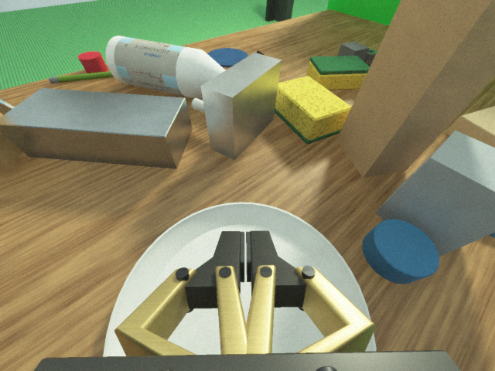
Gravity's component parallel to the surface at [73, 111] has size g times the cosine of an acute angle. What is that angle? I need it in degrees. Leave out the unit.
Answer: 90
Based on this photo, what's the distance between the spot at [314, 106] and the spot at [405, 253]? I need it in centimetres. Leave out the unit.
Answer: 18.3
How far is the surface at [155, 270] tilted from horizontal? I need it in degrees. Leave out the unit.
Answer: 34
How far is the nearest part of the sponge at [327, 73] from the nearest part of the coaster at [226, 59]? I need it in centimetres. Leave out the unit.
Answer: 12.4
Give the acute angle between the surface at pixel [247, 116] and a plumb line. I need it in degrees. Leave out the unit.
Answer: 0
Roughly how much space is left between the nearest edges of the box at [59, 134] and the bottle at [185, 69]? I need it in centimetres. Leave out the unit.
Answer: 5.4
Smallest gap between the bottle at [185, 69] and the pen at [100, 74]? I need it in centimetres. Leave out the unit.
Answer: 1.0
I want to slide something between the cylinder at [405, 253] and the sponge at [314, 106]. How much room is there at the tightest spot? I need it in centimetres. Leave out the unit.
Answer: 12.7
